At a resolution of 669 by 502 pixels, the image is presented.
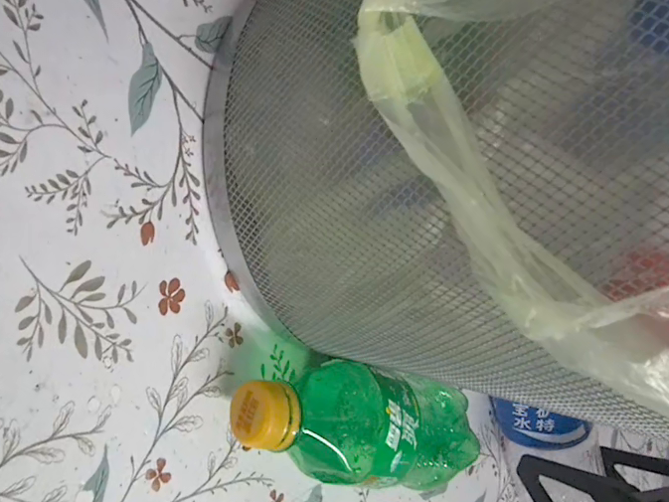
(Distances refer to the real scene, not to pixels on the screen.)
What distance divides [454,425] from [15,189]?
25.4cm

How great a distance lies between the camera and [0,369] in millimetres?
243

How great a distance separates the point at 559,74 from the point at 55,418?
8.55 inches

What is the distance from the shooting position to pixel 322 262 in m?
0.289

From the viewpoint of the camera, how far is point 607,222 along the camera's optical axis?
0.190 metres

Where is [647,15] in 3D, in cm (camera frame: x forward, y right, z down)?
(18.1, 7.3, -5.3)

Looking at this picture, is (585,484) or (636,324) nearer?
(636,324)

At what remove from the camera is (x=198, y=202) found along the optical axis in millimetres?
318

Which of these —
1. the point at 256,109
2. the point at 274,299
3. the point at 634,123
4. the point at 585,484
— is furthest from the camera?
the point at 585,484

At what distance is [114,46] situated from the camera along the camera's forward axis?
0.282 meters

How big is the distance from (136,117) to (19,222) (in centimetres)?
7.1

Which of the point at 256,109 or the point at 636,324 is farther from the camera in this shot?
the point at 256,109

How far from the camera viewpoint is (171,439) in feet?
0.994

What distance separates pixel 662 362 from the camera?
0.192 m

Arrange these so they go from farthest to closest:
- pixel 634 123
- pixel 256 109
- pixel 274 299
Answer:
pixel 274 299
pixel 256 109
pixel 634 123

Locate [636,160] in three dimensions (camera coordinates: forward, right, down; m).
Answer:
(0.184, 0.072, -0.021)

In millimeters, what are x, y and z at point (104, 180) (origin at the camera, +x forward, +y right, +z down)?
(278, -102, -29)

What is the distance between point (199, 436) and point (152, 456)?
27mm

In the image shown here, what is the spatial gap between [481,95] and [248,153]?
0.389ft

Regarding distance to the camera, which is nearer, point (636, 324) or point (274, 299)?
point (636, 324)

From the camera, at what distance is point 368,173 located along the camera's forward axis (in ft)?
0.844

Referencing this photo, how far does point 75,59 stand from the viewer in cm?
26.8

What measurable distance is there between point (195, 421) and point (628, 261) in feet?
0.673
